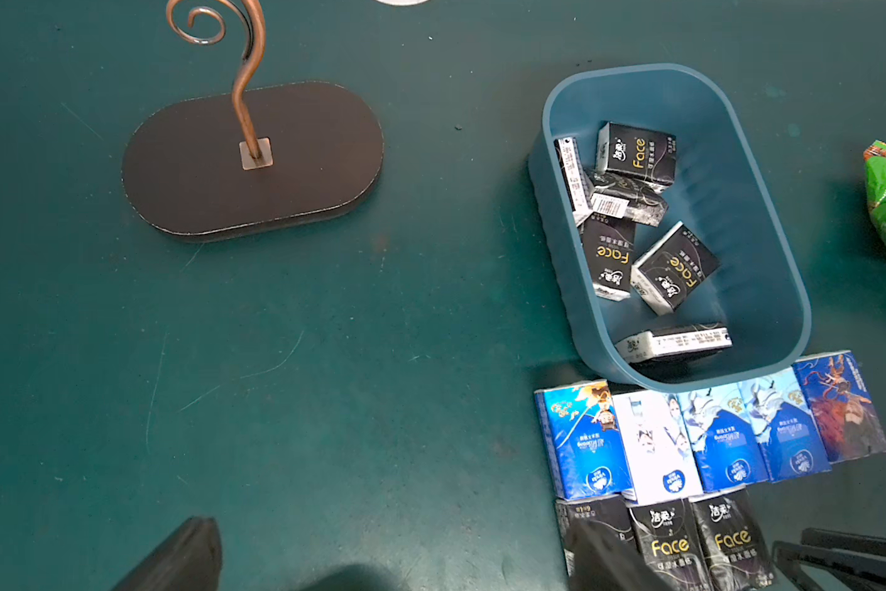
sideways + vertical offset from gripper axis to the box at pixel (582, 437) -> 5.5 in to the right / 5.2 in down
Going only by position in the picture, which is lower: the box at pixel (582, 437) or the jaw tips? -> the jaw tips
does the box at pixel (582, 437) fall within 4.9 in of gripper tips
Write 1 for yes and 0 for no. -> 0
